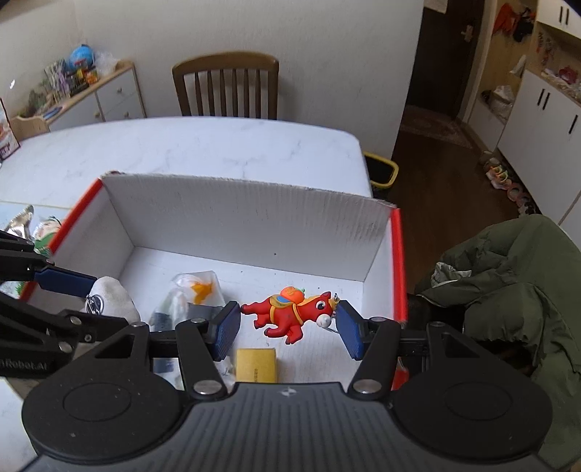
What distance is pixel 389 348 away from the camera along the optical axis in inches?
2.94

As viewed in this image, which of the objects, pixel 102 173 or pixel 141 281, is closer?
pixel 141 281

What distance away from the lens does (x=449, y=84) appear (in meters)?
2.027

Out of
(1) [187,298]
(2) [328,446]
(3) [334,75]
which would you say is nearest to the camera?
(2) [328,446]

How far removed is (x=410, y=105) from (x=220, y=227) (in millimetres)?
2787

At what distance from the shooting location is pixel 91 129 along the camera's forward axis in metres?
0.533

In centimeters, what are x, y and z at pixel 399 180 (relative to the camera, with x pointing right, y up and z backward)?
(70.3, 39.1, -157.9)

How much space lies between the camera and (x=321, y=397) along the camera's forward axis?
5.3cm

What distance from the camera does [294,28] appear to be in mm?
827

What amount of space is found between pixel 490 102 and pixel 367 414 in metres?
2.794

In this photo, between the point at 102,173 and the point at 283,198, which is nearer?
the point at 283,198

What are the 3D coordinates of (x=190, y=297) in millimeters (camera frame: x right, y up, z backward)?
(-75, -43, -197)

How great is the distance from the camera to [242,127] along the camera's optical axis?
475 mm

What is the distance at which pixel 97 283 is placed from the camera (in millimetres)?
160

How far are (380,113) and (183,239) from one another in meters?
1.113

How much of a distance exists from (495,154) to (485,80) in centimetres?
82.8

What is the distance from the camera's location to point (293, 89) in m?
1.045
